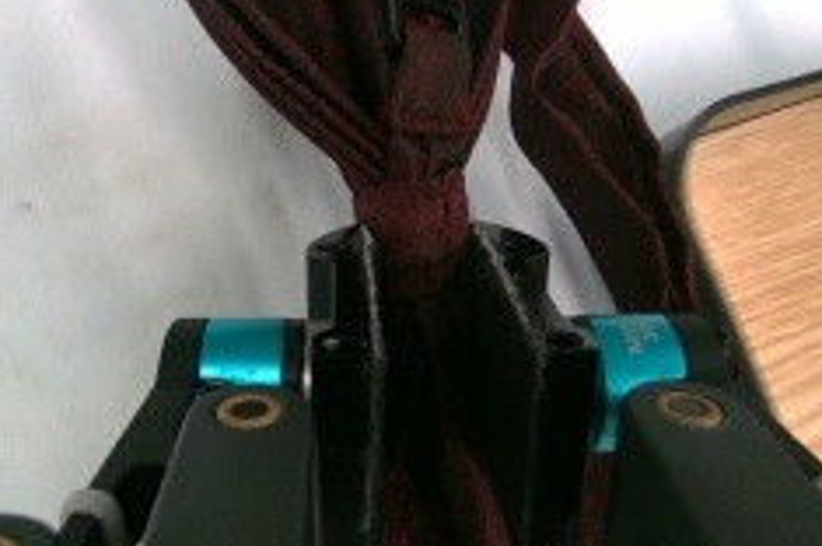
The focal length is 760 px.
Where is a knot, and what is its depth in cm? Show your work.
Pixel: (411, 211)
Endpoints: (406, 182), (428, 292)
Size in the image = sqrt((428 - 406)**2 + (292 - 182)**2) = 112 px
Actual size ~ 1.5 cm
Distance from the camera = focal length * actual size / size in the image = 760 * 1.5 / 112 = 10.2 cm
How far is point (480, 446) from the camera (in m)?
0.094
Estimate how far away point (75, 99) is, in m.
0.135
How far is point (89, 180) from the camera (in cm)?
13.3
